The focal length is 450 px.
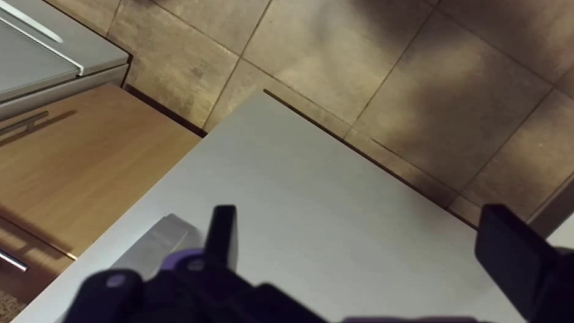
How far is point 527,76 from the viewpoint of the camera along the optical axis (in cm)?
110.8

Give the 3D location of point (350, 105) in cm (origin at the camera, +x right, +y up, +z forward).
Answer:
(16.7, 14.6, 118.8)

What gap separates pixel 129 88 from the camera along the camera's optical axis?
49.33 inches

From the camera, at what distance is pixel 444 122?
117.2 centimetres

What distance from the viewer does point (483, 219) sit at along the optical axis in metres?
0.160

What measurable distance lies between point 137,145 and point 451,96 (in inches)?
30.22

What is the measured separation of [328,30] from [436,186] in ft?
1.670

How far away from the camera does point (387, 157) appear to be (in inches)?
48.28

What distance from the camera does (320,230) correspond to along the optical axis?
2.371 ft

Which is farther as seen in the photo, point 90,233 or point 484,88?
point 484,88

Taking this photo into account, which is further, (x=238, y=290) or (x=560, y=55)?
(x=560, y=55)

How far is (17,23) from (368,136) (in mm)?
882

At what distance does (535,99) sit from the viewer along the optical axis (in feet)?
3.683

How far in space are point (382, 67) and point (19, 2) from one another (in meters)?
0.906

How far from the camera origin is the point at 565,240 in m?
1.100

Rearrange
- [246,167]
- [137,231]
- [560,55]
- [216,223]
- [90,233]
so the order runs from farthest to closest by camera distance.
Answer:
[560,55], [246,167], [90,233], [137,231], [216,223]

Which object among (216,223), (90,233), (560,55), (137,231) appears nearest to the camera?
(216,223)

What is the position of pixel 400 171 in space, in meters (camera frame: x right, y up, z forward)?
(0.309, -0.028, 1.235)

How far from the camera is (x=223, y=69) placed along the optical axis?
120.0cm

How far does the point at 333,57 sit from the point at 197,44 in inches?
14.00

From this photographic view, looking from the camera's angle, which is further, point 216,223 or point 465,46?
point 465,46

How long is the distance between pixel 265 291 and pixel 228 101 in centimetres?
115.6

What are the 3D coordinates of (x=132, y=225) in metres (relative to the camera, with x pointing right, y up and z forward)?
(-0.176, -0.073, 0.505)
